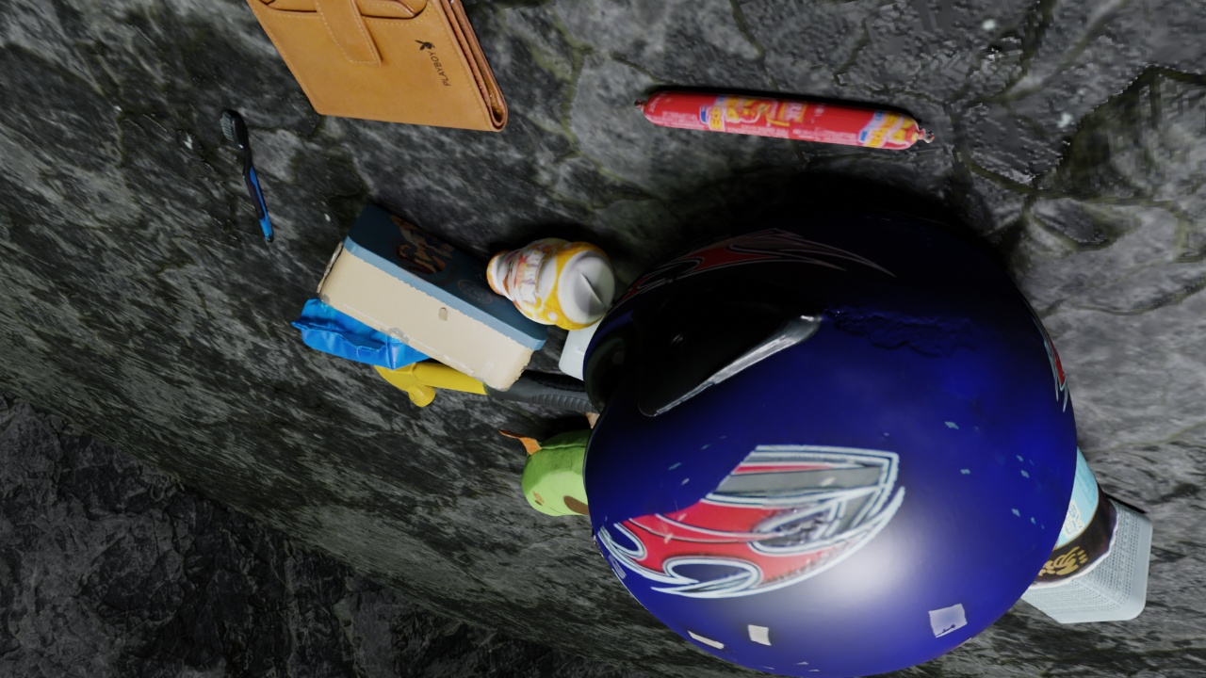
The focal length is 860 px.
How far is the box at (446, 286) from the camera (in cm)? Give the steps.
Opposite edges: (338, 247), (538, 349)
Actual size parallel to the image plane ≈ 17.7 cm
Size in the image = √((538 − 338)² + (349 − 247)²) = 225 px
Depth = focal length × actual size ÷ size in the image = 860 × 17.7 ÷ 225 = 67.7 cm
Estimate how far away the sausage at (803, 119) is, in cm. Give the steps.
Opposite edges: (637, 103), (931, 134)
Actual size parallel to the image plane ≈ 15.2 cm
Size in the image = √((931 − 637)² + (134 − 103)²) = 296 px
Depth = focal length × actual size ÷ size in the image = 860 × 15.2 ÷ 296 = 44.2 cm
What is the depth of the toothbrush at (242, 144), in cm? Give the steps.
Opposite edges: (223, 111), (273, 239)
Actual size parallel to the image plane ≈ 11.4 cm
Size in the image = √((273 − 223)² + (239 − 111)²) = 137 px
Depth = focal length × actual size ÷ size in the image = 860 × 11.4 ÷ 137 = 71.6 cm
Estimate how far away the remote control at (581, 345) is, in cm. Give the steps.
Opposite edges: (600, 319), (581, 380)
Actual size parallel to the image plane ≈ 5.5 cm
Size in the image = √((600 − 581)² + (380 − 319)²) = 64 px
Depth = focal length × actual size ÷ size in the image = 860 × 5.5 ÷ 64 = 73.9 cm
